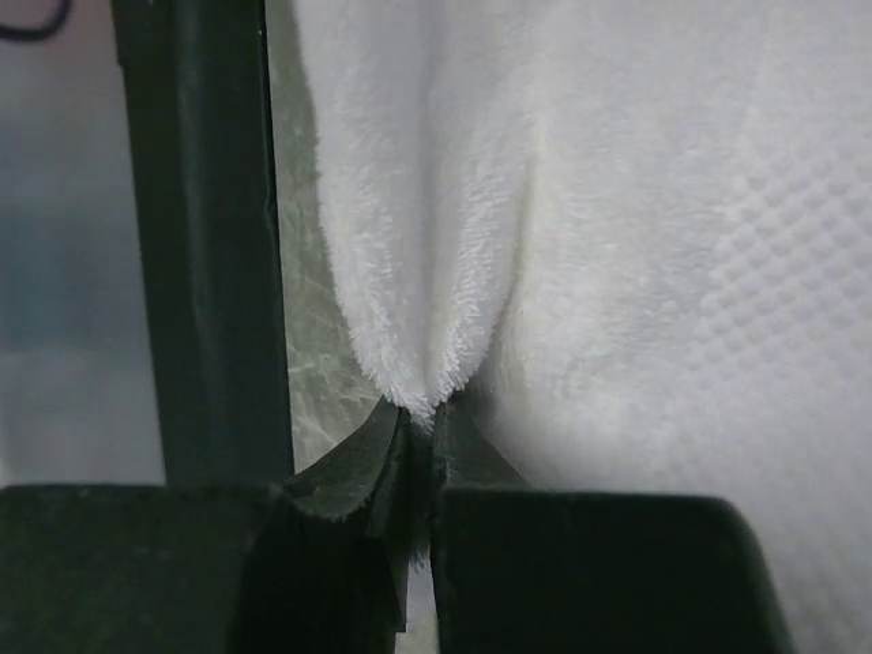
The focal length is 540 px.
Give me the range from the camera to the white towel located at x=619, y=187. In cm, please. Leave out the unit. 12.2
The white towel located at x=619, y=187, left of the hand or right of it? right
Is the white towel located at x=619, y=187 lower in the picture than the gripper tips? no
